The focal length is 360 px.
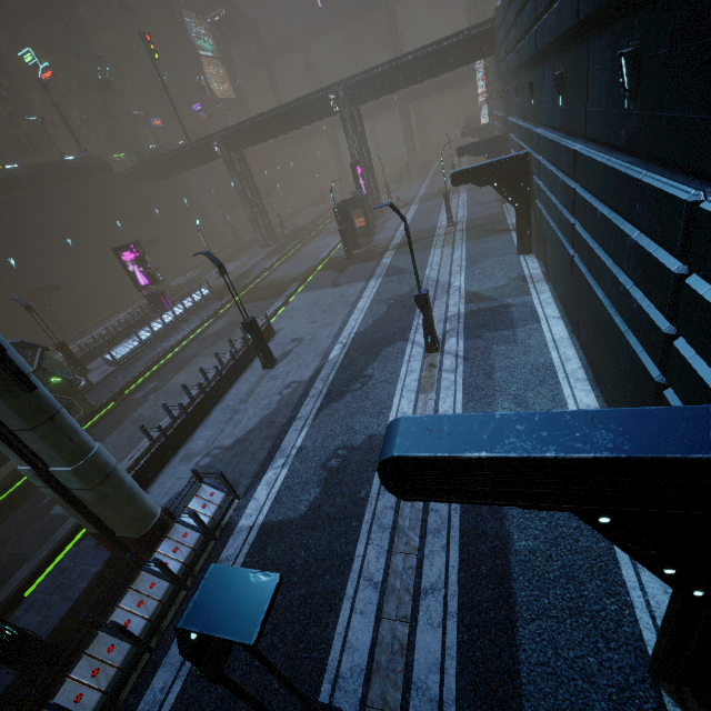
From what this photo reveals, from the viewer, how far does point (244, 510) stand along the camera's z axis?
9.88m

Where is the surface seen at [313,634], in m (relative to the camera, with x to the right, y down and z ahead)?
(-0.80, 5.38, 6.85)

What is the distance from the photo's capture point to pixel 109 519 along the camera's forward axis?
27.5ft

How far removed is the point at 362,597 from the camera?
716cm

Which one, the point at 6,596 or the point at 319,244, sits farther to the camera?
the point at 319,244

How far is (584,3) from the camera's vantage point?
721cm

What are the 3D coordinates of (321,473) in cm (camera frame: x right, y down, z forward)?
(-97, 340, 1021)

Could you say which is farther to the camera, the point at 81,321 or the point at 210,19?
the point at 210,19

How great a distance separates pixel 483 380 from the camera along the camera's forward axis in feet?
38.0

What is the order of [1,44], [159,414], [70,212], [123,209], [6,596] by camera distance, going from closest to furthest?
[6,596], [159,414], [70,212], [123,209], [1,44]

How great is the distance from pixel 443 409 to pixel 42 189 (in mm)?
41561

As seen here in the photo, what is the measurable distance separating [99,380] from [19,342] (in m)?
6.35

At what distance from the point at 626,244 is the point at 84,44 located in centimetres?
6163

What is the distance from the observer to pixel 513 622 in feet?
20.1

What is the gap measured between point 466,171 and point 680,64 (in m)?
14.0

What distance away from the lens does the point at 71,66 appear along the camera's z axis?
1788 inches

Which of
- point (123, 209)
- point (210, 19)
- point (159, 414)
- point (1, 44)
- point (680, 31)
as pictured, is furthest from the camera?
point (210, 19)

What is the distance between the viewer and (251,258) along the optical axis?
39656 mm

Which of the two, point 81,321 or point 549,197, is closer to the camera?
point 549,197

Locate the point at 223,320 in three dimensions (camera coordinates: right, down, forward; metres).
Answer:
(-10.26, -2.73, 27.72)

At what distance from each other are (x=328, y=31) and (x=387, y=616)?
300 ft

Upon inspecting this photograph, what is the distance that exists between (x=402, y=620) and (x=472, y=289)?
1435 cm

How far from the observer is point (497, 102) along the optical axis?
35.1 m
